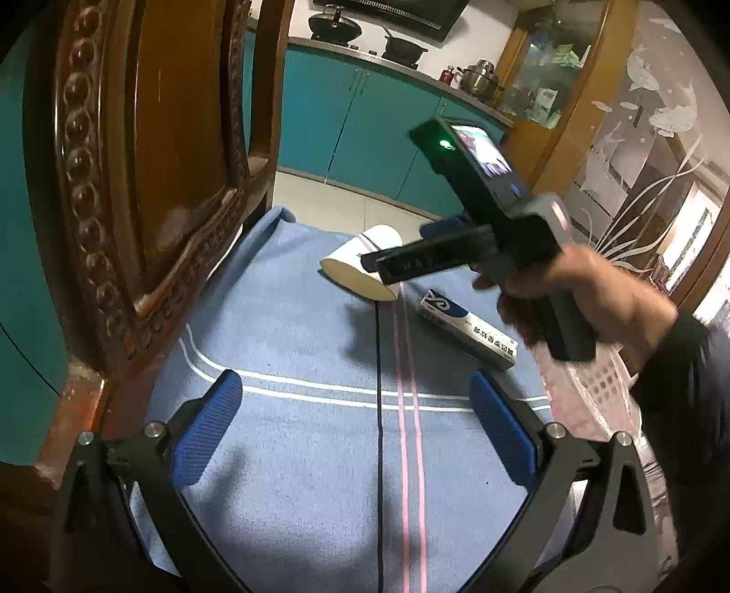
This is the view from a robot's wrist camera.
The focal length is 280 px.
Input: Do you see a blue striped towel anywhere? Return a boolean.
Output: true
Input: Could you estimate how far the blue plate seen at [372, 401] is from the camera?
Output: can't see any blue plate
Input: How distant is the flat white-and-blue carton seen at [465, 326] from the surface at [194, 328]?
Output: 26.6 cm
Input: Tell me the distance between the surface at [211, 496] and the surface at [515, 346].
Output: 33.6 cm
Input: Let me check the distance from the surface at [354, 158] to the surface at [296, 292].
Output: 134.5 cm
